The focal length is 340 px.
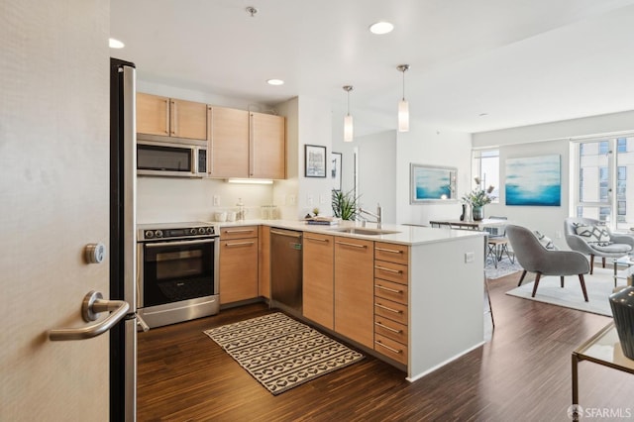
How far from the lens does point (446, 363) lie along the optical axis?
2.50m

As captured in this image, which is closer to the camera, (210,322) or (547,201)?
(210,322)

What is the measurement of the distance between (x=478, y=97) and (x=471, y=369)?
12.4 feet

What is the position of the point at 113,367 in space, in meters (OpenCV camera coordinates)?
(-0.74, 0.56, 1.24)

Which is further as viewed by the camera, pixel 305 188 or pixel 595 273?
pixel 595 273

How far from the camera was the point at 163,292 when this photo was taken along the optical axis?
3324 millimetres

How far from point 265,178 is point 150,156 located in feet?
4.40

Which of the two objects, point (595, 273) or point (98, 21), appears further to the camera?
point (595, 273)

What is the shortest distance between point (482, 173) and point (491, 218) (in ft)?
3.53

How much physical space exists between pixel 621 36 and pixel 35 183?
165 inches

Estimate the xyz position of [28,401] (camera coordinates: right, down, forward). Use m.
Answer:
(-0.45, 0.30, 0.53)

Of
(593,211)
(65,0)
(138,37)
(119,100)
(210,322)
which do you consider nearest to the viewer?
(65,0)

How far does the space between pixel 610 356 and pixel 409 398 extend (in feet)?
3.79

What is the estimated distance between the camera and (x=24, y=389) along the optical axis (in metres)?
0.52

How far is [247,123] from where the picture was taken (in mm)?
4082

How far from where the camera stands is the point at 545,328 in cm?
321

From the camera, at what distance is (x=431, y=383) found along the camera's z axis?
2.24m

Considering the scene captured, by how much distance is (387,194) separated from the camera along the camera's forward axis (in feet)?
20.9

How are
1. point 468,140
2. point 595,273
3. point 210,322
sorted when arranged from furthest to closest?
1. point 468,140
2. point 595,273
3. point 210,322

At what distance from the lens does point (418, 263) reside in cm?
231

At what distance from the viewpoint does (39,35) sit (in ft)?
1.86

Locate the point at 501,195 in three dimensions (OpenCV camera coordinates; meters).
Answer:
(3.98, -0.33, 7.39)

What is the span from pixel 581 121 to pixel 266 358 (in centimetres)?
673
